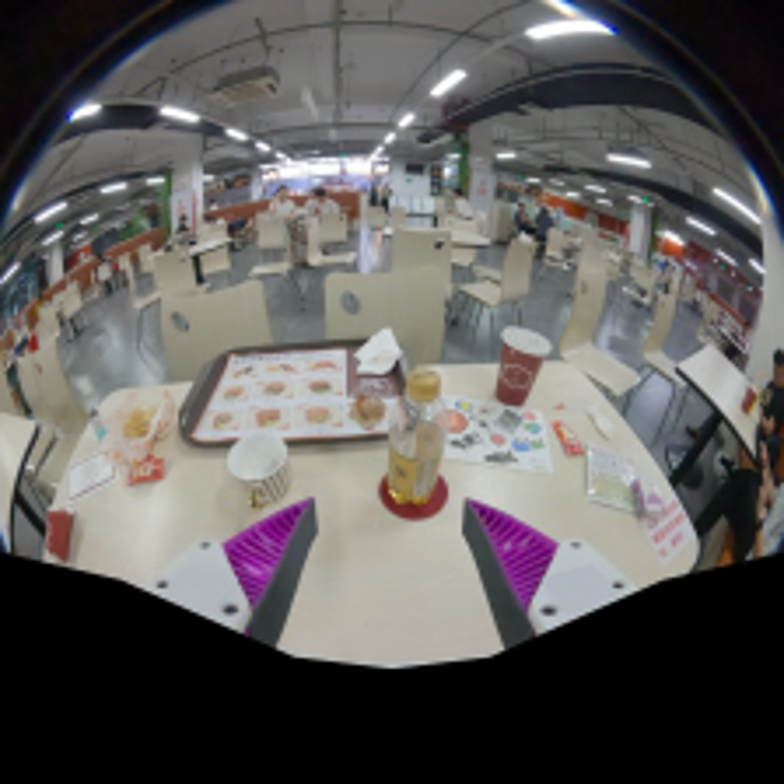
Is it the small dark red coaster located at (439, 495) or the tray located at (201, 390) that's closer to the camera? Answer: Looks like the small dark red coaster.
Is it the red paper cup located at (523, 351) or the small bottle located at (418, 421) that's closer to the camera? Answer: Looks like the small bottle.
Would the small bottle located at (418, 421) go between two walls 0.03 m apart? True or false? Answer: false
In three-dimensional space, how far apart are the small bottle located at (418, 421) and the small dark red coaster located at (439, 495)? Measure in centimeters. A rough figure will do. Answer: I get 15 cm.
